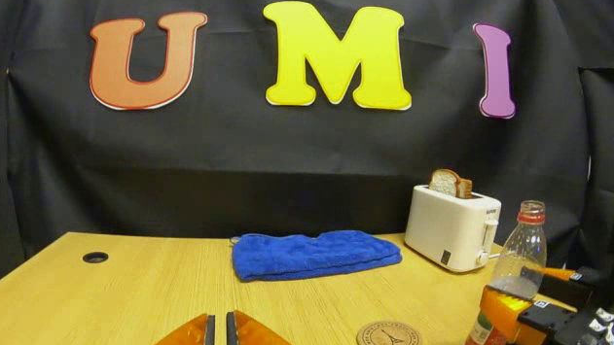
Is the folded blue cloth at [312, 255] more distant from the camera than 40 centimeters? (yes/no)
Yes
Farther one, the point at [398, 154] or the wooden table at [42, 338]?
Comparing how far the point at [398, 154] and the wooden table at [42, 338] are from the camera, the farther is the point at [398, 154].
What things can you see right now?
I can see a toaster with bread in it, a blue cloth, a clear bottle, a round coaster and big colourful letters on a black backdrop, plus parts of grippers.
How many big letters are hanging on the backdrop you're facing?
Three letters.
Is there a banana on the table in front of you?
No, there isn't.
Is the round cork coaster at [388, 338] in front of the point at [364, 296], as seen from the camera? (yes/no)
Yes
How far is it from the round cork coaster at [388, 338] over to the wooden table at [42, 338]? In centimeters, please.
The distance from the round cork coaster at [388, 338] to the wooden table at [42, 338] is 43.0 centimeters.
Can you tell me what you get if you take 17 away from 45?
Taking 17 away from 45 leaves 28.
